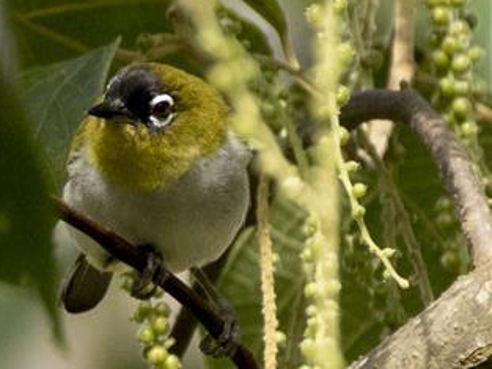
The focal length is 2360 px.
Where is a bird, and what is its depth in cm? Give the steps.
Pixel: (153, 176)
Edge pixels: (84, 311), (187, 73)
Span in pixels = √((187 - 84)² + (311 - 73)²) = 259 px
Actual span ≈ 7.4 cm
Depth = focal length × actual span / span in pixels = 2360 × 7.4 / 259 = 67.4 cm
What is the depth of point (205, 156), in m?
0.674
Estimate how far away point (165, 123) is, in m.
0.683
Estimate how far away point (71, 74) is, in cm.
55.7
